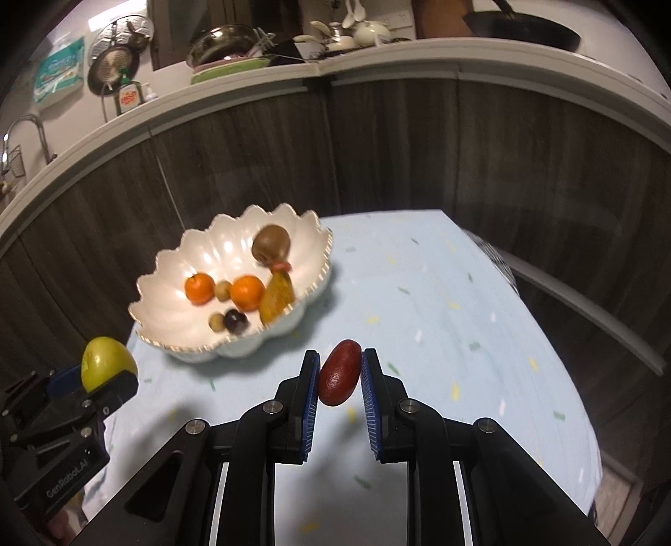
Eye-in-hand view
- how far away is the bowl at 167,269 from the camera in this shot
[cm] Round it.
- Around 34 centimetres.
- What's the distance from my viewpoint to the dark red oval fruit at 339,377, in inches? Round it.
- Maybe 4 inches.
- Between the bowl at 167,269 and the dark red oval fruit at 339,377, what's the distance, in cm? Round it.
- Best guess: 36 centimetres.
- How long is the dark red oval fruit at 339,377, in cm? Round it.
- Probably 3 centimetres.
